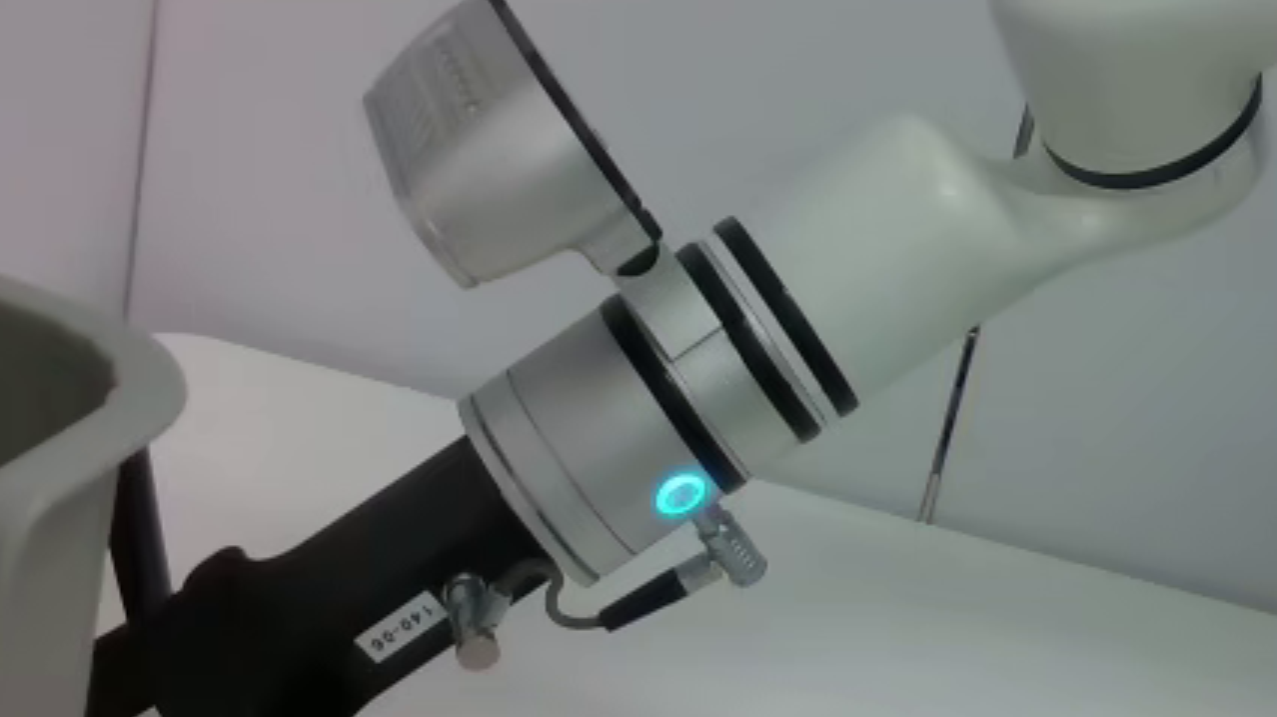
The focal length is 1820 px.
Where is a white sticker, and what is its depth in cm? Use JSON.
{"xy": [415, 616], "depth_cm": 41.9}
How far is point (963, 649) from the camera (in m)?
0.703
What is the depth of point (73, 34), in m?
0.760
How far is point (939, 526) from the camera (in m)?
0.824
